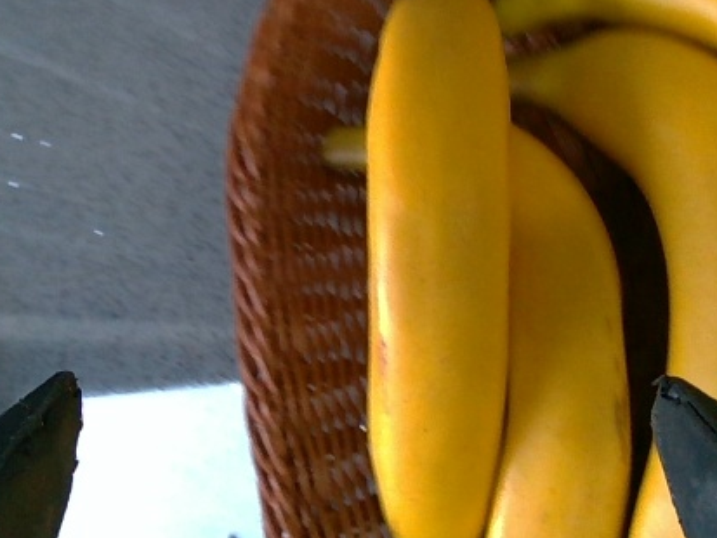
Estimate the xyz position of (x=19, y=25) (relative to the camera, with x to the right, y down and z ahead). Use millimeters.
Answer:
(-232, -167, 451)

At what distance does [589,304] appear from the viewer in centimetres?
18.4

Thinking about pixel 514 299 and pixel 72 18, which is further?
pixel 72 18

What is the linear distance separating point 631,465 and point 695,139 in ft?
0.280

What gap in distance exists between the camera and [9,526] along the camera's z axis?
0.252 ft

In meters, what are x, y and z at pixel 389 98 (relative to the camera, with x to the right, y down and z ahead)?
(0.007, -0.042, 0.171)

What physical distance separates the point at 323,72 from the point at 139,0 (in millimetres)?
193

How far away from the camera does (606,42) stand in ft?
0.675

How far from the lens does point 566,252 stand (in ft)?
0.613

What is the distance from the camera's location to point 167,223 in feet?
1.167

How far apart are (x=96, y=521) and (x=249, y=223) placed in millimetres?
218

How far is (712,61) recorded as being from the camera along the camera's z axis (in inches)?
7.42

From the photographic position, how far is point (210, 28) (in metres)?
0.354

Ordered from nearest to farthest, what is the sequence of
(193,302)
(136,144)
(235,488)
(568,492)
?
(568,492)
(235,488)
(193,302)
(136,144)

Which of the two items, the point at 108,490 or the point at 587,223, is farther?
the point at 108,490

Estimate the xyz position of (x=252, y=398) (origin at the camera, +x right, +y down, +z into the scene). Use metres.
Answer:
(-0.036, 0.044, 0.235)

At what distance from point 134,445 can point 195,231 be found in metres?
0.115

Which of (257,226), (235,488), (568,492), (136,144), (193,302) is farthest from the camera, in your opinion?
(136,144)

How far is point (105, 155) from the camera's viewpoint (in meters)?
0.389

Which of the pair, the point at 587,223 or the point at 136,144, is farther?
the point at 136,144

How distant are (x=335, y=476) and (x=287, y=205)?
96 mm

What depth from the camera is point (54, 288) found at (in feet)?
1.319
